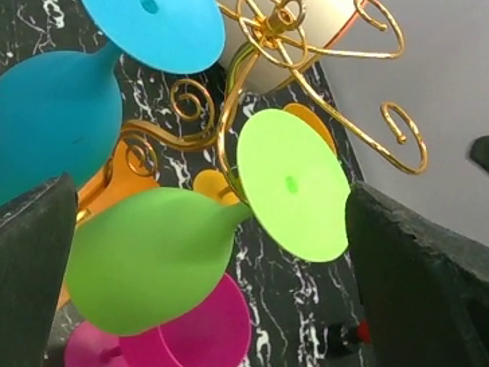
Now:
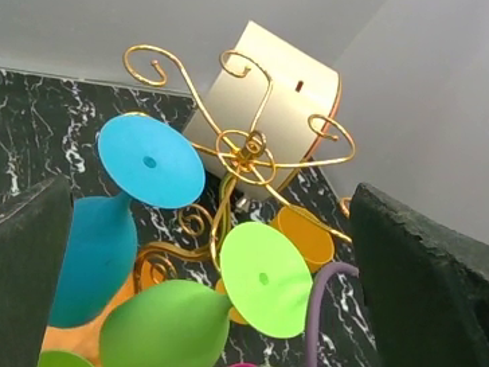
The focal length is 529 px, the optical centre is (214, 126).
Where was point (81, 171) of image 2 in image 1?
[59, 26]
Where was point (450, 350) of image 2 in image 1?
on the gripper
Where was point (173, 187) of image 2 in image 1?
[180, 44]
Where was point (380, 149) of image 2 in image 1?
[394, 61]
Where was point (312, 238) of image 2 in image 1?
hidden
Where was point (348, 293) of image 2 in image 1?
hidden
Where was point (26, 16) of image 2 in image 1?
out of view
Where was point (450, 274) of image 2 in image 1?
on the gripper
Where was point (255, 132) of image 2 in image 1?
out of view
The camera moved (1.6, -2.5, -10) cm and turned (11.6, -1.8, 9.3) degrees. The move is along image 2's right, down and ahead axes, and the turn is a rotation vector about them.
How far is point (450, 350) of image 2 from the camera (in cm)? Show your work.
In image 1: it moves with the camera, so can't triangulate
Estimated depth: about 8.5 cm
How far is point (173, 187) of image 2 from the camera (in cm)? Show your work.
In image 1: (180, 44)
Lens distortion: small
With the camera's turn undone = (180, 44) rotated by (-11.6, 1.8, -9.3) degrees = (193, 157)
Disparity in y = 157 - 187 = -30 px
Pixels from centre = 157 - 126 = 31 px
Depth = (focal length * move down - pixels from centre * move ahead) / disparity = (529 * (-2.5) - 31 * (-10)) / (-30) = (-1322.5 - (-310)) / (-30) = -1012.5 / (-30) = 33.8 cm
